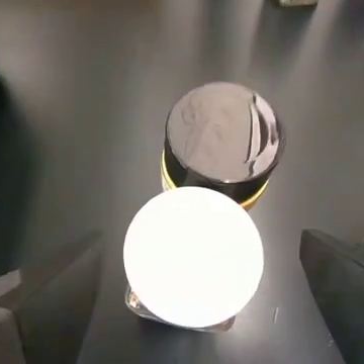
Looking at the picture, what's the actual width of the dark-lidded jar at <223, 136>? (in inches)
1.6in

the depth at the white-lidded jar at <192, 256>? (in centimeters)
10.1cm

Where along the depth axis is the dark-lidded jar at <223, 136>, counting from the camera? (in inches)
4.5in

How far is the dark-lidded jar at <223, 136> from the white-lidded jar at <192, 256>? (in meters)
0.043m

